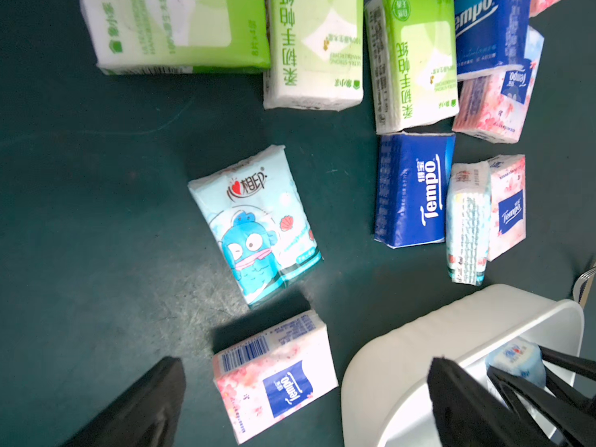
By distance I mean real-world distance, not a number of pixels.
Euclidean pixel [247, 122]–pixel [483, 326] ... 25cm.
viewer distance to pixel [150, 266] ... 15cm.
more distant: pixel [483, 326] or pixel [584, 96] ... Pixel [584, 96].
depth to pixel [254, 76] ... 15cm.
pixel [288, 237] camera depth ... 15cm.
distance from camera to pixel [247, 122] ... 16cm.
